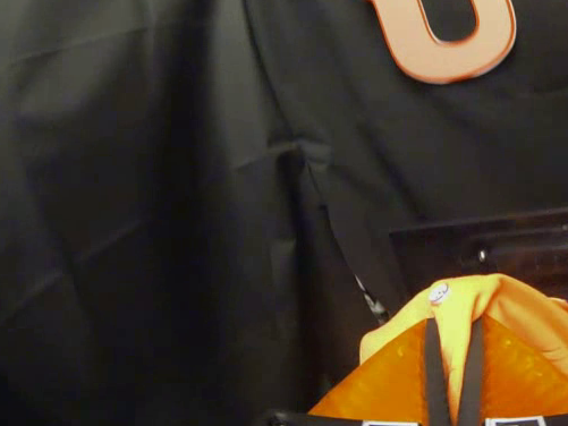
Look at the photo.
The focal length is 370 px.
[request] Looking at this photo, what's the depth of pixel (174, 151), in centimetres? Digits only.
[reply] 76.8
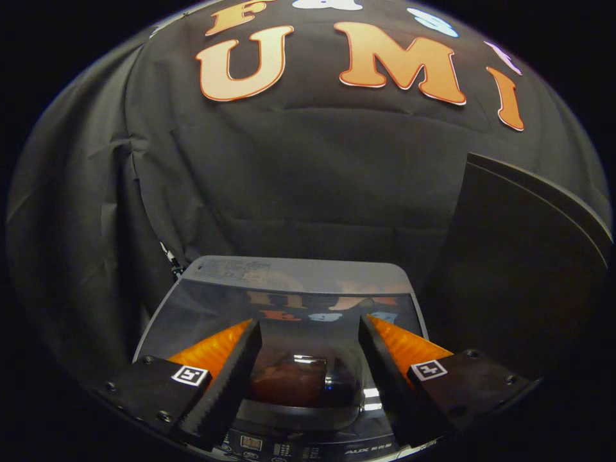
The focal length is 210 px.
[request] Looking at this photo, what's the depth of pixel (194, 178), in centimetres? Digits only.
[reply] 63.7
